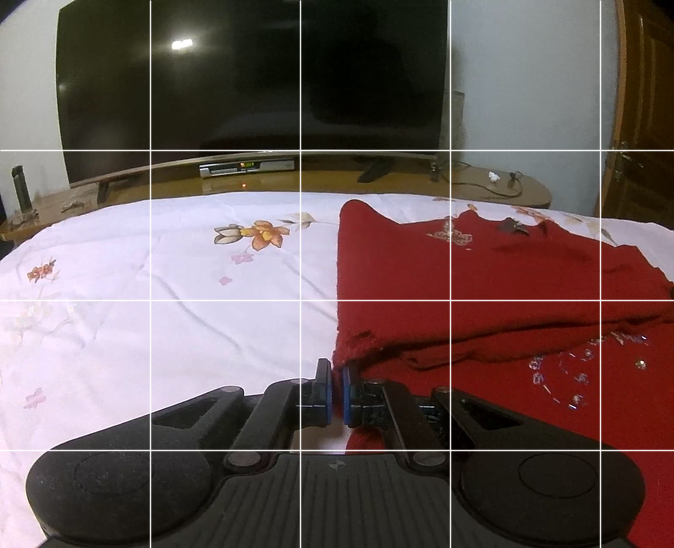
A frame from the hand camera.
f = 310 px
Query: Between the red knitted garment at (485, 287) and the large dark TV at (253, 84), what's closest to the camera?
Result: the red knitted garment
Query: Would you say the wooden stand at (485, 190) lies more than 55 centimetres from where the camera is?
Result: yes
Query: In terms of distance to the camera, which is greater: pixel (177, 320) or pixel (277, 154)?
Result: pixel (277, 154)
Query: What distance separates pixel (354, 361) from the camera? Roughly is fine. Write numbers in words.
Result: fifteen centimetres
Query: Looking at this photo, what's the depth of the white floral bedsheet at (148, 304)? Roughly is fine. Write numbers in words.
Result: twenty-one centimetres
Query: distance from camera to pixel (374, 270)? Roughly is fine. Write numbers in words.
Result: twenty-one centimetres
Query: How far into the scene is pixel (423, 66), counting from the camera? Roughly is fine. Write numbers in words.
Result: sixty-five centimetres
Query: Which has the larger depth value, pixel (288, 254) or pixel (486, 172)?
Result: pixel (486, 172)
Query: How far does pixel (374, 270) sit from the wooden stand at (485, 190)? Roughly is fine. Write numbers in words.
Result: seventy-four centimetres
